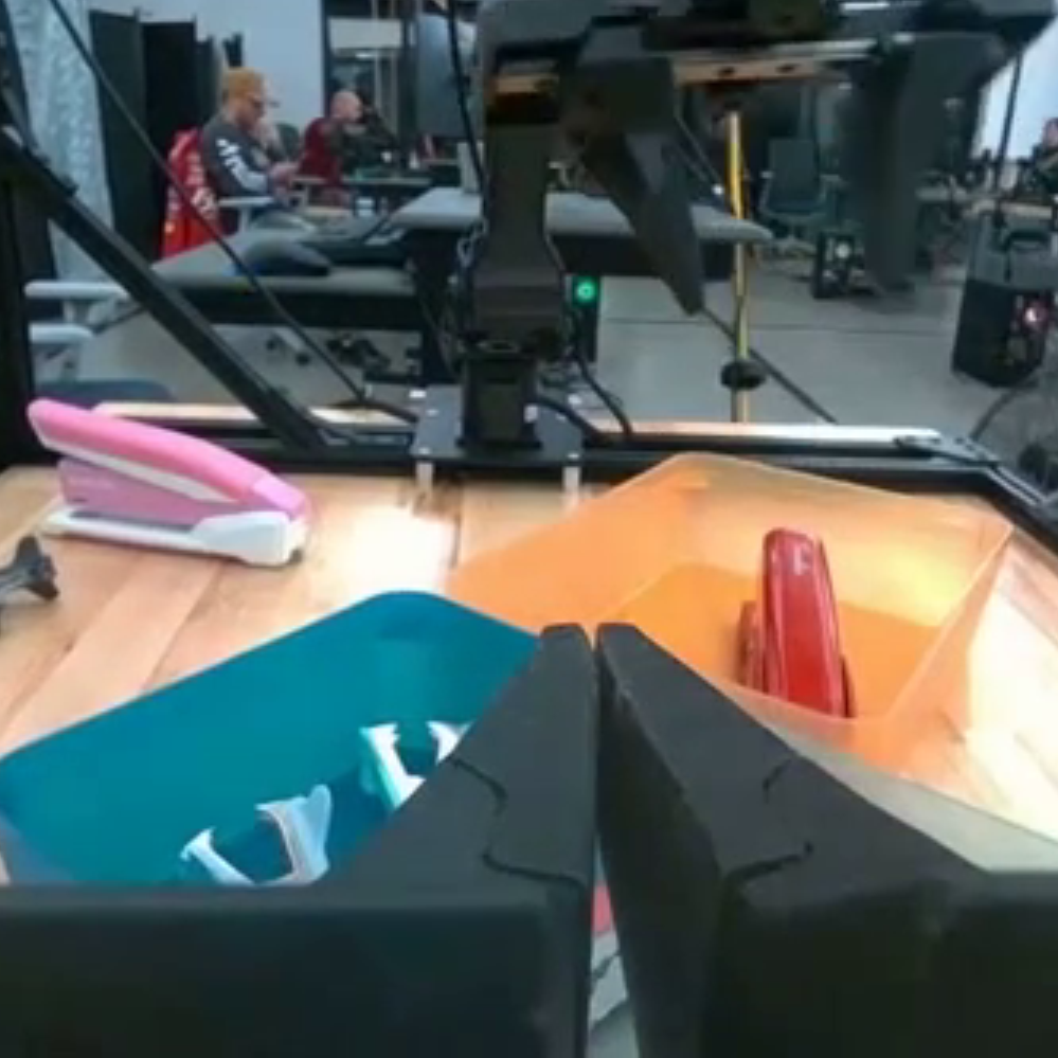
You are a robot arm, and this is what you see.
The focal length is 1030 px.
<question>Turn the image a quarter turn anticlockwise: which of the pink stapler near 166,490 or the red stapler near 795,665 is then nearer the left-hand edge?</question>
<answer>the pink stapler</answer>
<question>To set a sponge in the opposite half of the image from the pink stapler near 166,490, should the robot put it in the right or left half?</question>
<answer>right</answer>
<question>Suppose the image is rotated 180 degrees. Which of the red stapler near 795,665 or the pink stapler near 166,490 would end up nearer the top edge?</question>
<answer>the red stapler</answer>
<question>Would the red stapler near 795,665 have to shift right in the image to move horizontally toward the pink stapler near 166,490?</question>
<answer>no</answer>
